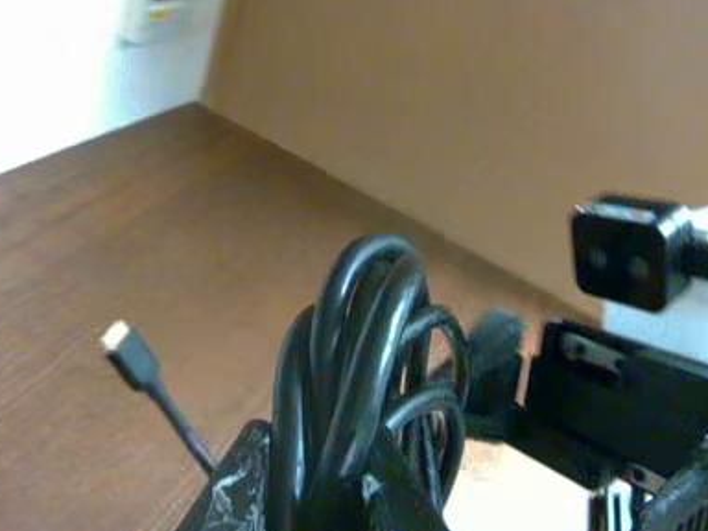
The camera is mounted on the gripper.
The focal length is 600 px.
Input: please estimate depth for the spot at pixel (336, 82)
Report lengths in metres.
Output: around 0.917 metres
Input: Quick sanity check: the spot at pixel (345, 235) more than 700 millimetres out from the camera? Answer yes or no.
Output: yes
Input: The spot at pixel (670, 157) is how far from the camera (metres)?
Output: around 0.800 metres
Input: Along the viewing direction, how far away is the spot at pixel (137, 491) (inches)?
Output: around 17.9 inches
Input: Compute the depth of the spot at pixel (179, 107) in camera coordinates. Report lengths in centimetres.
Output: around 96.9 centimetres
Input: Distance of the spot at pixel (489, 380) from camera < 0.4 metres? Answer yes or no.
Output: yes
